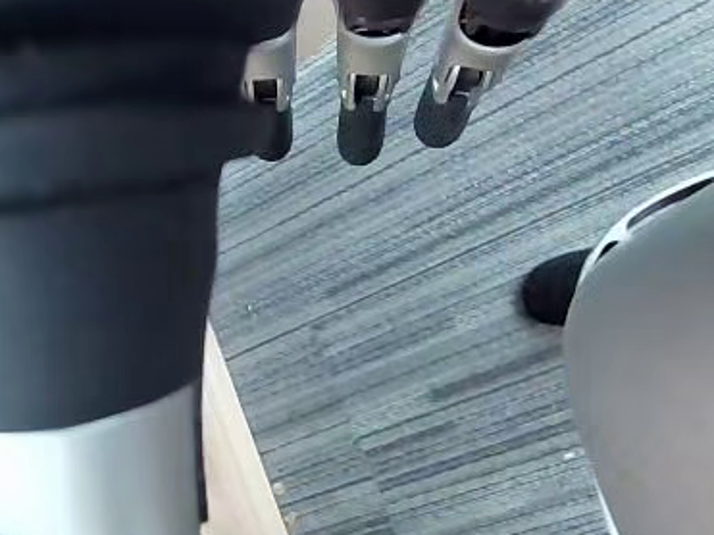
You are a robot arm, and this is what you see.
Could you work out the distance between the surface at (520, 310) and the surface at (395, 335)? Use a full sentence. The vector from the surface at (520, 310) to the surface at (395, 335) has a length of 0.123 m.
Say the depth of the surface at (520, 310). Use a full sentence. The estimated depth of the surface at (520, 310) from the camera is 0.585 m.
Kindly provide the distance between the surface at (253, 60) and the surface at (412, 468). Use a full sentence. Taking depth into account, the surface at (253, 60) and the surface at (412, 468) are 0.526 m apart.
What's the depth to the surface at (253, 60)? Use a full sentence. The range from the camera to the surface at (253, 60) is 0.150 m.
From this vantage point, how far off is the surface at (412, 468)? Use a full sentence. Measured from the camera, the surface at (412, 468) is 0.599 m away.
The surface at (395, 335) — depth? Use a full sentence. In this image, the depth of the surface at (395, 335) is roughly 0.611 m.
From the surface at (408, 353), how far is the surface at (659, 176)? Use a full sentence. In the real scene, the surface at (408, 353) and the surface at (659, 176) are separated by 0.275 m, point to point.
